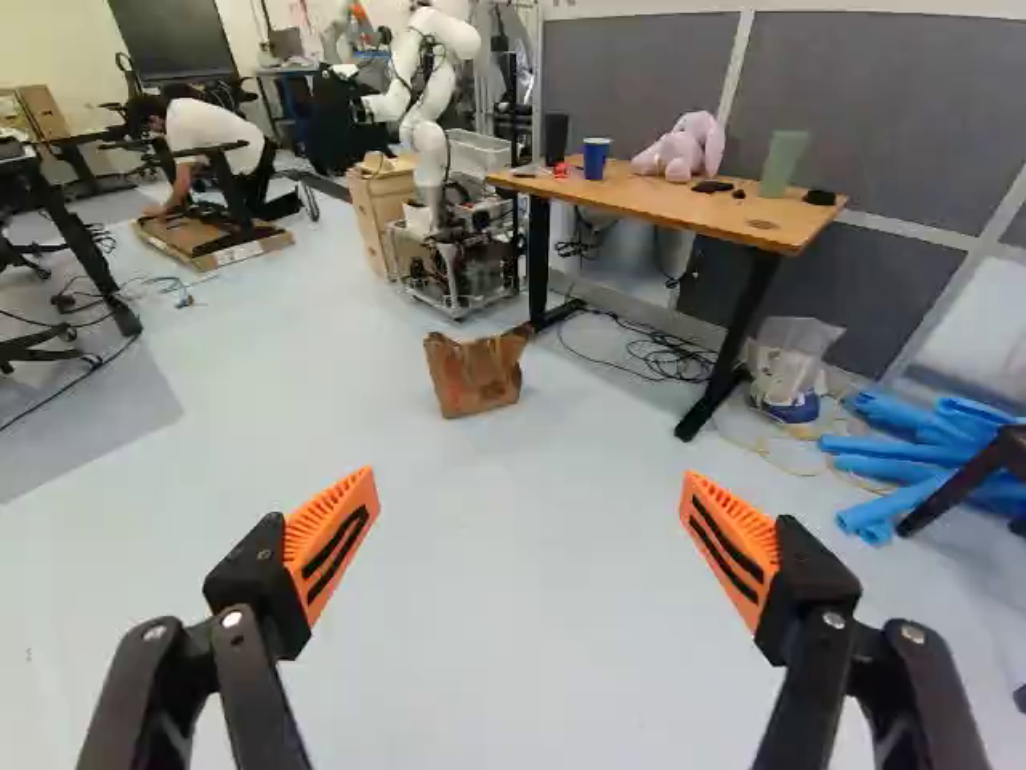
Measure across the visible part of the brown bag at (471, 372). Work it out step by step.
Physical size: about 31.7 cm
Edge pixels: (431, 376), (519, 368)
Size in the image = sqrt((519 - 431)^2 + (376 - 368)^2) = 88 px
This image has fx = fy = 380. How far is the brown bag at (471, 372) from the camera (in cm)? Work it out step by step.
Distance from the camera = focal length * physical size / size in the image = 380 * 31.7 / 88 = 136.9 cm
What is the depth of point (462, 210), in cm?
169.4
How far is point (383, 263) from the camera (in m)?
2.220
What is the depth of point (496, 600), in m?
0.927
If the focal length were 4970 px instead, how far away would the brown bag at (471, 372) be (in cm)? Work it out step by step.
Distance from the camera = focal length * physical size / size in the image = 4970 * 31.7 / 88 = 1790.3 cm
